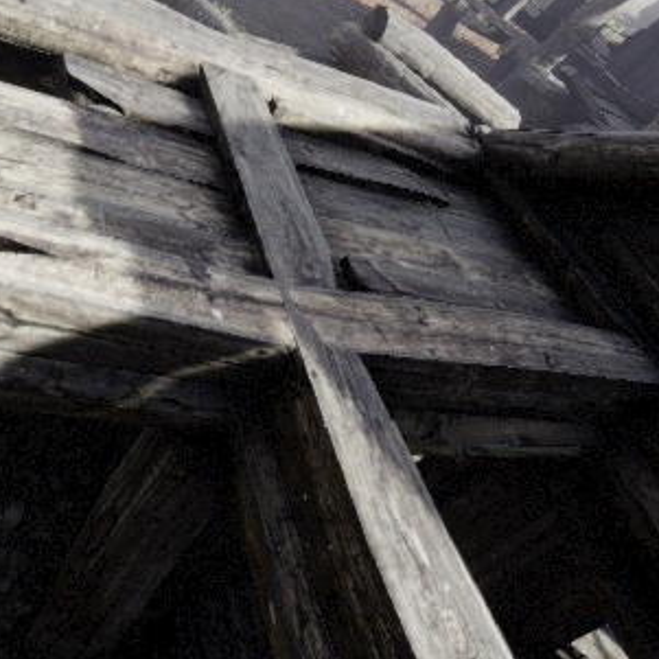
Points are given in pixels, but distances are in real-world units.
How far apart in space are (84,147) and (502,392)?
244 cm

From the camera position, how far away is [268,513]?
287 cm

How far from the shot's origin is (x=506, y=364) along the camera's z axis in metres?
3.60

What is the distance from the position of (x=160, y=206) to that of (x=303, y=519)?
5.16ft

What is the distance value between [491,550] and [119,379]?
362 centimetres

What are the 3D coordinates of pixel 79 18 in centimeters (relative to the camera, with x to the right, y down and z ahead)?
(-142, -177, 368)

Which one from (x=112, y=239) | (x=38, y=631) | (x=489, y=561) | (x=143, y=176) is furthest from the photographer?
(x=489, y=561)

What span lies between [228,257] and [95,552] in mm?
2087

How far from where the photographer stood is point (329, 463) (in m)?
2.59

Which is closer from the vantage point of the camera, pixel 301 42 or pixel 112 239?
pixel 112 239

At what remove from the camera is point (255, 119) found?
399 centimetres

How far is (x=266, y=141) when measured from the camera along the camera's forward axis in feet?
12.7

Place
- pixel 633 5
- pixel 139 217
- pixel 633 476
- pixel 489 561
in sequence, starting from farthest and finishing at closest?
pixel 633 5 → pixel 489 561 → pixel 633 476 → pixel 139 217

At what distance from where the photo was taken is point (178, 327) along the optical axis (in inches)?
103

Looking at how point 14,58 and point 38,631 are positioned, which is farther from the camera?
point 38,631

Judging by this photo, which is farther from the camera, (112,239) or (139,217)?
(139,217)

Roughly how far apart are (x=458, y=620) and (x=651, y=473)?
8.12ft

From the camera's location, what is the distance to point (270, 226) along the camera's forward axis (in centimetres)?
339

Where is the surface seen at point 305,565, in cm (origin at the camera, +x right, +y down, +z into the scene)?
(-11, 86, 270)

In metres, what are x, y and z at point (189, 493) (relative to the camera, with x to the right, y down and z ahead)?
(-0.70, 0.79, 3.46)

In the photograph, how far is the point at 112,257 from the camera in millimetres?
2604

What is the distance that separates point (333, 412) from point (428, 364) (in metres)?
0.78

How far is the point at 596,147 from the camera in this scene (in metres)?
4.74
